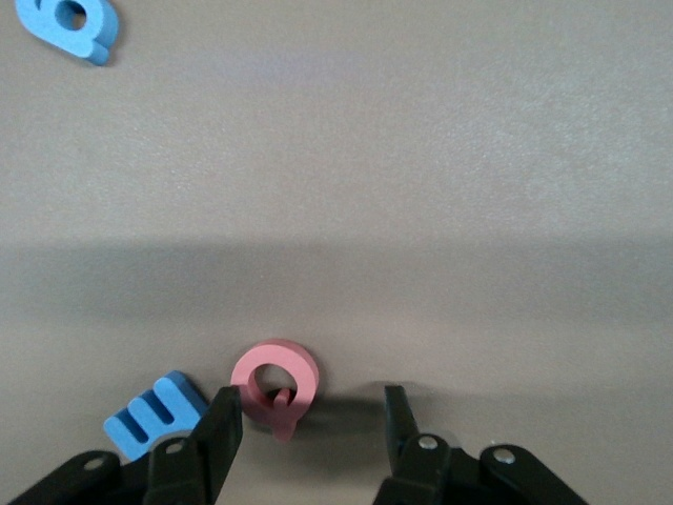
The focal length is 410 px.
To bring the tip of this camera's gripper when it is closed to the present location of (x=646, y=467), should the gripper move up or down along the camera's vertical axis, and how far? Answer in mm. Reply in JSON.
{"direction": "down", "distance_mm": 21}

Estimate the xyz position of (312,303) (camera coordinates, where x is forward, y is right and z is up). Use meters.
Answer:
(0.156, -0.010, -0.019)

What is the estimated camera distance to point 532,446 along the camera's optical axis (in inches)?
6.10

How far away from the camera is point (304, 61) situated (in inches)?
5.79

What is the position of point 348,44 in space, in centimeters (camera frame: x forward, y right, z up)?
(14.5, 0.3, 7.5)

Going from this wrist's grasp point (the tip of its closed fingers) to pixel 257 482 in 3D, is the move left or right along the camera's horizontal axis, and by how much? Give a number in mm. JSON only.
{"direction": "left", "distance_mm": 23}

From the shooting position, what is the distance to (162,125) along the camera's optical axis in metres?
0.153

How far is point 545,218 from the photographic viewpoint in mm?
146

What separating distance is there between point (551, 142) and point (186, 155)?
134 millimetres

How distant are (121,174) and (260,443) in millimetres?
120

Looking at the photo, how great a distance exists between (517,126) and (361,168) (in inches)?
2.26

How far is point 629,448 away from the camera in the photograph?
0.152m

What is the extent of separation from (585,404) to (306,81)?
0.521 ft

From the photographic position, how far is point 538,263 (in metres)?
0.148

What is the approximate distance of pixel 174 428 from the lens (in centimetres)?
15.8

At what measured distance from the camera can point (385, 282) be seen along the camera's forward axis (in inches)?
6.02

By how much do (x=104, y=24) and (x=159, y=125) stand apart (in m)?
0.038

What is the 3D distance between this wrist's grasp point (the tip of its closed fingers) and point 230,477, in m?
0.047

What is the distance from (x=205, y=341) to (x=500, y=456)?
11.2cm

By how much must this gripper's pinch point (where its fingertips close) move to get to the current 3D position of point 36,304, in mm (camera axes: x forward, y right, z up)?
(1, -113, 39)

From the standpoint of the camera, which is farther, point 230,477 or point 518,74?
point 230,477

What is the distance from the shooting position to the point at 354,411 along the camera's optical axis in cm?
15.9

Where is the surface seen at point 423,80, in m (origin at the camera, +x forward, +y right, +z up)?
(0.145, 0.030, 0.062)
